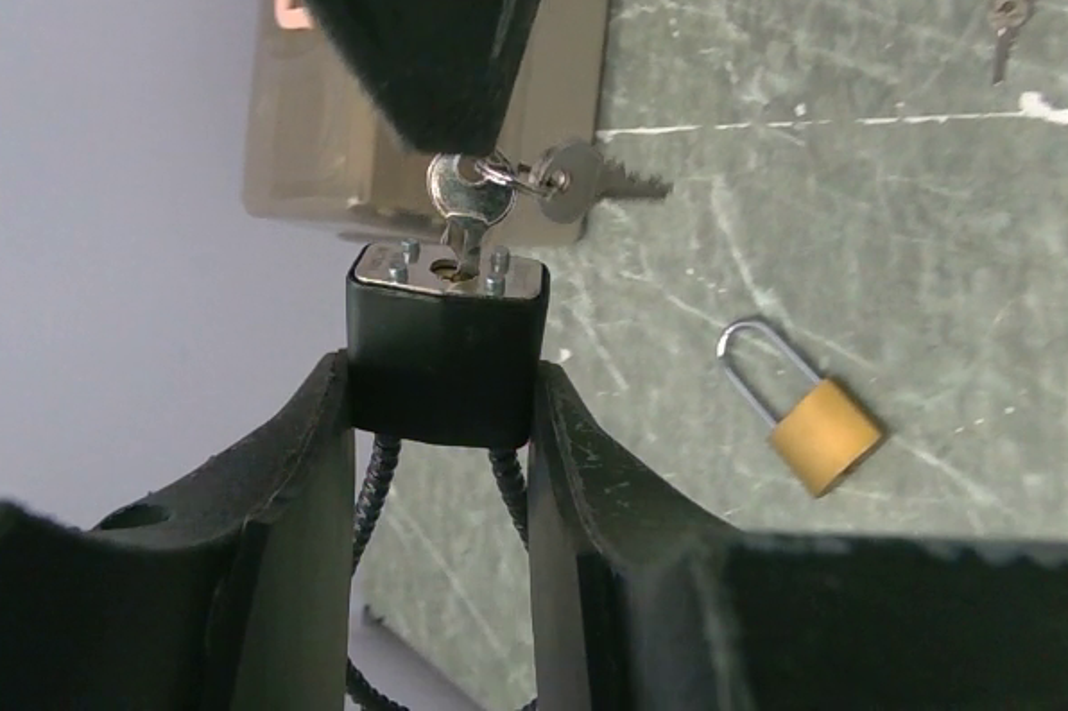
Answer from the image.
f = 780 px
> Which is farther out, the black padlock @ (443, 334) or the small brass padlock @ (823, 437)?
small brass padlock
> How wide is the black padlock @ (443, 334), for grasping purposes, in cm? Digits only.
3
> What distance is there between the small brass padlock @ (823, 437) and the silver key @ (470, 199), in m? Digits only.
0.39
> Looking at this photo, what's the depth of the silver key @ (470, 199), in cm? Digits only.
12
